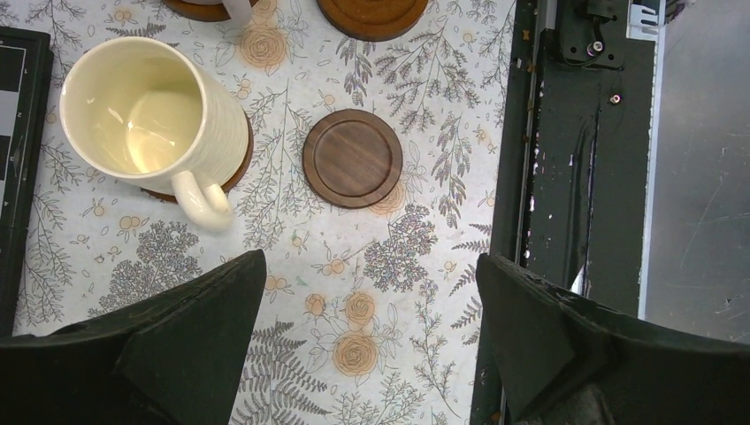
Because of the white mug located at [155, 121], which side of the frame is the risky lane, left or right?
Left
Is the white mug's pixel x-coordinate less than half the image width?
Yes
